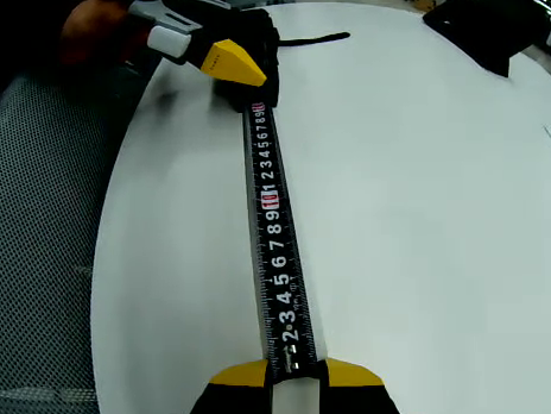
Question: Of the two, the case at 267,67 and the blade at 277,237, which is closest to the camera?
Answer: the blade

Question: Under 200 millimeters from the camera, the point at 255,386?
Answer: yes

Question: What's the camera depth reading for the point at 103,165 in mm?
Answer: 226 millimeters

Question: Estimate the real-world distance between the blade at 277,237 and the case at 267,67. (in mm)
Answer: 154 millimeters

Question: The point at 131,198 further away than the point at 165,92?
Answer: no

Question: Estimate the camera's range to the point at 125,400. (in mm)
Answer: 109 millimeters

